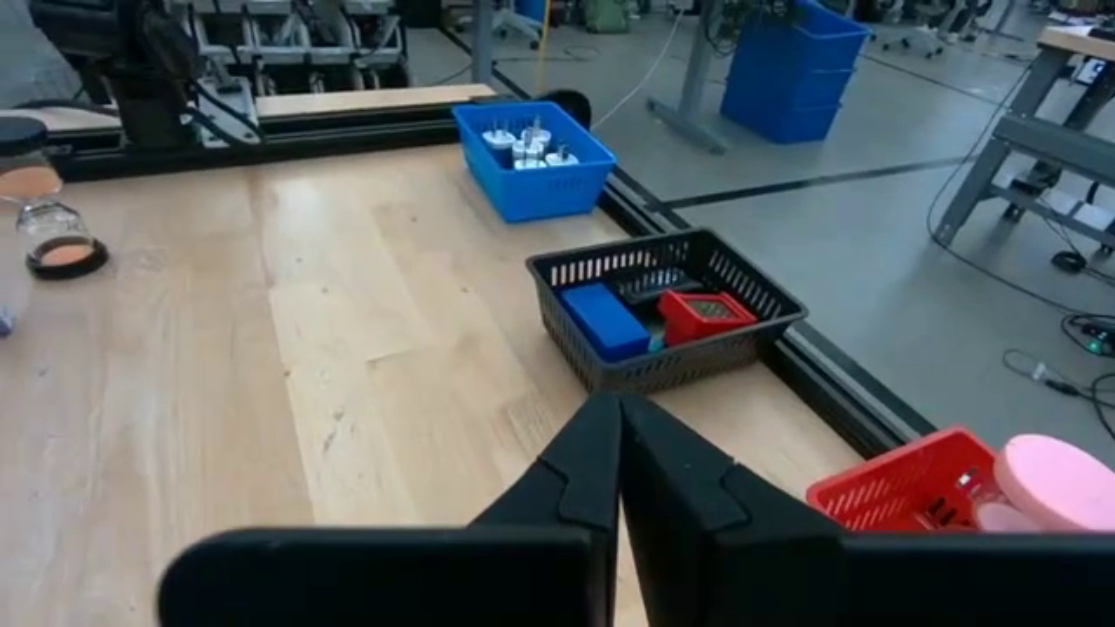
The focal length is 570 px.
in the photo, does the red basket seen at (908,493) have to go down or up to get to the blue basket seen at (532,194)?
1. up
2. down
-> 1
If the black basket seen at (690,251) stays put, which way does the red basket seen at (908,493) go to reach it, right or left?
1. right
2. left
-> 2
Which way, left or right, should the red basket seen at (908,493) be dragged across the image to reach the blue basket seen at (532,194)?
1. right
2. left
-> 2
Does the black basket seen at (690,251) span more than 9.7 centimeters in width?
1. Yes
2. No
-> 1
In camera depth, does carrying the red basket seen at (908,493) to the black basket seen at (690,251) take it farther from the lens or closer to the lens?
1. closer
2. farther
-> 2
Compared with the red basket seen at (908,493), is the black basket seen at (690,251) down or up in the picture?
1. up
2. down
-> 1
